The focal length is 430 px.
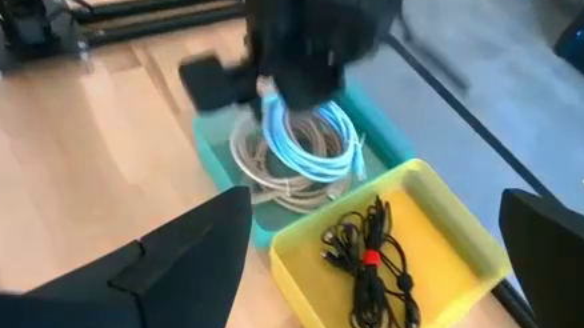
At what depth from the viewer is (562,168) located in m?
1.93

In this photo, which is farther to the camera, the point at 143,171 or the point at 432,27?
the point at 432,27

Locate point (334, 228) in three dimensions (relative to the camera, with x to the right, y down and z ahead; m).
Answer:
(0.055, 0.081, 0.551)

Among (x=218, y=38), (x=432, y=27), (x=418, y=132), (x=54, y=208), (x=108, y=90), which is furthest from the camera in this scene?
(x=432, y=27)

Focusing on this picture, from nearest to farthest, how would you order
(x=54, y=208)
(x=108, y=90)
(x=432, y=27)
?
1. (x=54, y=208)
2. (x=108, y=90)
3. (x=432, y=27)

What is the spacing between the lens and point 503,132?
199.3 cm

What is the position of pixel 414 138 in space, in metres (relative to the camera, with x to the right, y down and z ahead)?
(0.542, -0.115, 1.866)

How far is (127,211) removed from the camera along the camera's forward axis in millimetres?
540

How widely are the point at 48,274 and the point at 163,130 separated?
8.64 inches

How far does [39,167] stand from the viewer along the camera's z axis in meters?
0.55

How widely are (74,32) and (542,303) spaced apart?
707 mm

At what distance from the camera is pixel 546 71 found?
2.36 meters

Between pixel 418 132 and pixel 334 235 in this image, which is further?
pixel 418 132

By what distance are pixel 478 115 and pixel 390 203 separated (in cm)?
164.9

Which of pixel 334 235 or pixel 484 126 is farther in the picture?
pixel 484 126

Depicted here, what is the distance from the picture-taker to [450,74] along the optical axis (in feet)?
7.04

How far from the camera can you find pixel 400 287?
526 millimetres

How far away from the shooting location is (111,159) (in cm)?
57.5

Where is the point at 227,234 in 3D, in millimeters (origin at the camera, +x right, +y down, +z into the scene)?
(-13, 14, 92)

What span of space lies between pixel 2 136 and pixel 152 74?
20.4 centimetres

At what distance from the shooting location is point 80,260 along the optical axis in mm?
499

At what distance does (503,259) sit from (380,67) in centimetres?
168.0

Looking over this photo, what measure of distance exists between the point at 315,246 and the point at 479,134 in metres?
1.66
